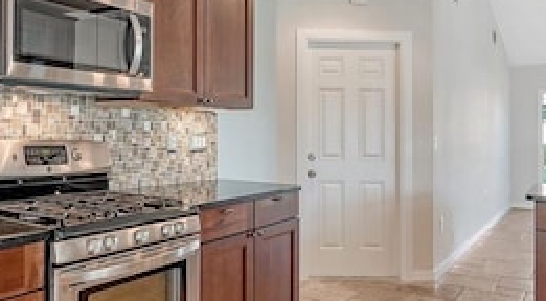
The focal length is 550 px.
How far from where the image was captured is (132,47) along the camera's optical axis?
2352 millimetres

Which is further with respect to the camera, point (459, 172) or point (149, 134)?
point (459, 172)

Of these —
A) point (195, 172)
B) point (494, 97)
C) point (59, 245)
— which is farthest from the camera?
point (494, 97)

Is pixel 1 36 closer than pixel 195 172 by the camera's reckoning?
Yes

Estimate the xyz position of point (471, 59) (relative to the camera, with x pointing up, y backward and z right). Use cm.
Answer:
(99, -611, 206)

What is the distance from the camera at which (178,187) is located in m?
3.21

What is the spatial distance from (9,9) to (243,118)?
9.87ft

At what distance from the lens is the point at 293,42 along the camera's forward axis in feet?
15.3

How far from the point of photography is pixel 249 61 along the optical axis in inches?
134

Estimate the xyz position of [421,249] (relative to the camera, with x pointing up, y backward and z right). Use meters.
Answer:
(-0.82, -4.84, 1.20)

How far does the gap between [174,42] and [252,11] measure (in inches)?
33.2

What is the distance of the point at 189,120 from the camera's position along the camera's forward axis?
3428mm

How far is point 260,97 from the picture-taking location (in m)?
4.71

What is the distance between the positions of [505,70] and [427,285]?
489 centimetres

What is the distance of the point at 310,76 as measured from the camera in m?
4.74

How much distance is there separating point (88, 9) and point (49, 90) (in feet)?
1.29

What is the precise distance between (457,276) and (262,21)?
9.07 feet

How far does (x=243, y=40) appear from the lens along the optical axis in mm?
3360

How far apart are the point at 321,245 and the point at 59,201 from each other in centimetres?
297

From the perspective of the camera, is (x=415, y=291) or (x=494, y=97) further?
(x=494, y=97)

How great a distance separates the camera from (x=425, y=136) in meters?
4.81

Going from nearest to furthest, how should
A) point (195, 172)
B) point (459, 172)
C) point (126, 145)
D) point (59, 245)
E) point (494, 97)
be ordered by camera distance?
1. point (59, 245)
2. point (126, 145)
3. point (195, 172)
4. point (459, 172)
5. point (494, 97)

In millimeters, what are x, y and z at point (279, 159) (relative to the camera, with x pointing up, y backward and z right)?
(-68, -4667, 20)
